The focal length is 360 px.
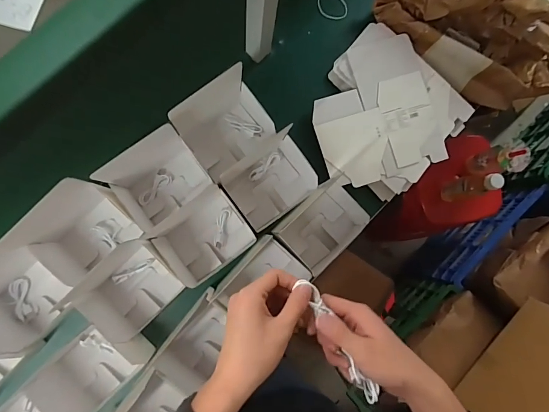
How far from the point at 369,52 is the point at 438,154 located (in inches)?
10.18

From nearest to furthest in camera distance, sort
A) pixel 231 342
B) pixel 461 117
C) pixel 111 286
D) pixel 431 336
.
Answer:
pixel 231 342, pixel 111 286, pixel 461 117, pixel 431 336

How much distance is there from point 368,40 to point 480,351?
2.713 ft

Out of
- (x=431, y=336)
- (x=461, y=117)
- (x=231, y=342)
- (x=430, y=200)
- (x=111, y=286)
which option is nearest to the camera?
(x=231, y=342)

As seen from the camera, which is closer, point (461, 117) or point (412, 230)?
point (461, 117)

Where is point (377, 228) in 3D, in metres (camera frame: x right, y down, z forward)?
(0.378, 0.083, 1.310)

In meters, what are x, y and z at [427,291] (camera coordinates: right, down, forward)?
(0.514, 0.287, 1.198)

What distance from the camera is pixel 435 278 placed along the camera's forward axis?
1246mm

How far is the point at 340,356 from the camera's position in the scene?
43.9cm

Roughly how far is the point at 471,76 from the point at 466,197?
38.9 cm

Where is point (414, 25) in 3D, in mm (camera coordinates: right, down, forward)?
(291, -377, 744)

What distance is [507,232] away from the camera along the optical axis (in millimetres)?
1133

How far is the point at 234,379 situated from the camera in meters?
0.357

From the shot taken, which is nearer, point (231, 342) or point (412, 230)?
point (231, 342)

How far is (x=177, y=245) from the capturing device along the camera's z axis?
0.697 meters

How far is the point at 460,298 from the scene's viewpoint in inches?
40.87

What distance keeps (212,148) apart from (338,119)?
0.860 ft

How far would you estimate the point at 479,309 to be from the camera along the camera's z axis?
986 millimetres

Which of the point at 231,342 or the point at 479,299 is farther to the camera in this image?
the point at 479,299

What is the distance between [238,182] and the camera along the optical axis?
71.5 centimetres

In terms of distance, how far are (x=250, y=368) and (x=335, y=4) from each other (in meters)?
0.754

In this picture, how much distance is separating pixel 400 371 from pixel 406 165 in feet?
1.481

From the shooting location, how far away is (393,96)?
74.0 centimetres
